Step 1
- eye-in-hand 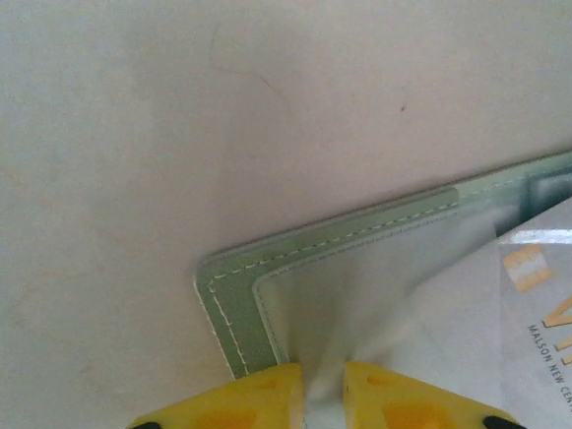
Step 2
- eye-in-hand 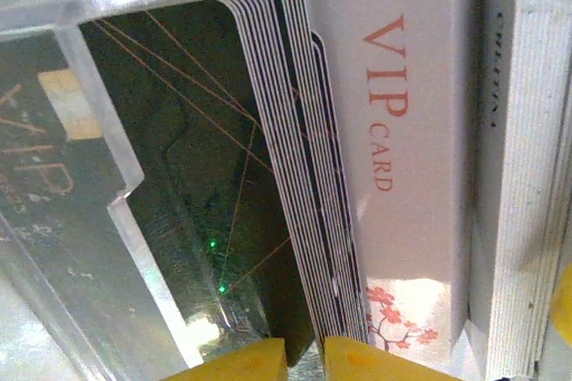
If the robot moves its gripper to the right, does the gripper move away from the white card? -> no
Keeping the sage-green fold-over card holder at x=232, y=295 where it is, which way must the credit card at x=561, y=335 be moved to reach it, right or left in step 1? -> left
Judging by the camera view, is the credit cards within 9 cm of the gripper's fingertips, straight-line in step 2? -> yes
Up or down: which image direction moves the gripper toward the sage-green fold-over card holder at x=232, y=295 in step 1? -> up
